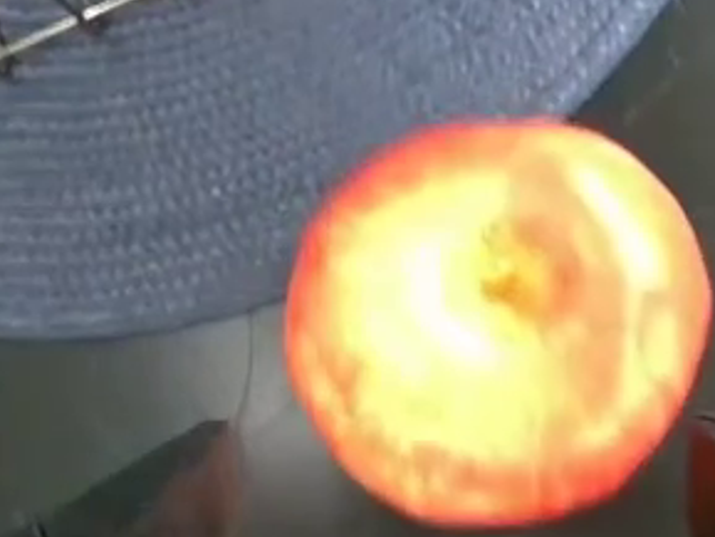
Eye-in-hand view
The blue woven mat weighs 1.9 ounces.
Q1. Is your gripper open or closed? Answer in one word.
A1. Open

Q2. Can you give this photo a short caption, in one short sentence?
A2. A red and yellow apple sits by a round blue woven mat.

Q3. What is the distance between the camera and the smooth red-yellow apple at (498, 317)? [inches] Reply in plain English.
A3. 4.7 in.

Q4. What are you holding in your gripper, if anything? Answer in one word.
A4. Nothing

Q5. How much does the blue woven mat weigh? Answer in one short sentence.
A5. The blue woven mat weighs 1.9 ounces.

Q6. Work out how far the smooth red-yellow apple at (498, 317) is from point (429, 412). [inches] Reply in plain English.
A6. They're about 0.7 in apart.

